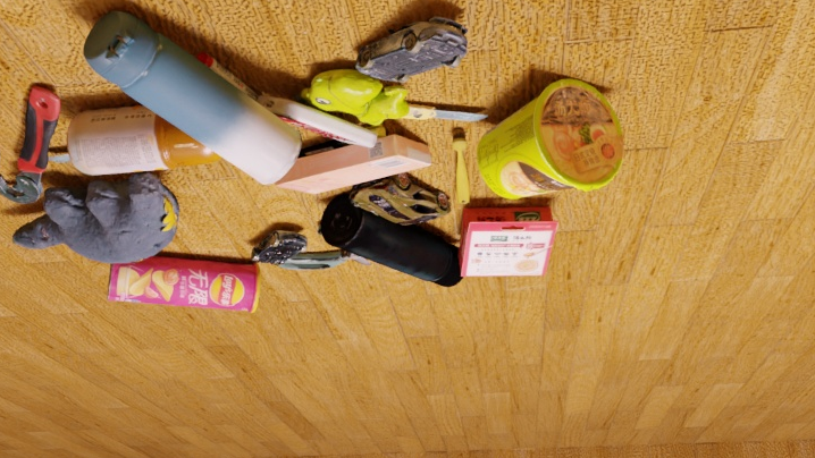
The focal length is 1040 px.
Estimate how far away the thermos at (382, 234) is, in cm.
136.3
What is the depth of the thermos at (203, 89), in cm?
95.7
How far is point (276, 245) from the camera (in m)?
1.392
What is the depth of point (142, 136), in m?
1.028
